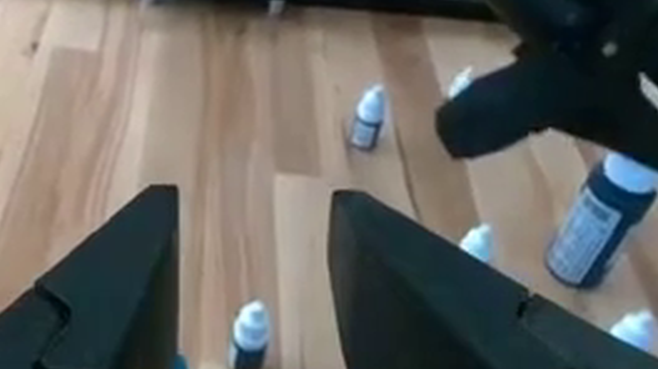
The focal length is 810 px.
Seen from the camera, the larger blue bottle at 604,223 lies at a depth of 488 millimeters.
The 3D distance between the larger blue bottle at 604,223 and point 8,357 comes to 462 millimeters.
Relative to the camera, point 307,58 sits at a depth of 641 millimeters.
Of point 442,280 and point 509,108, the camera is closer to point 442,280.
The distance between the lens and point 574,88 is 390 millimeters.
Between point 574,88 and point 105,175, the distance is 285 millimeters.
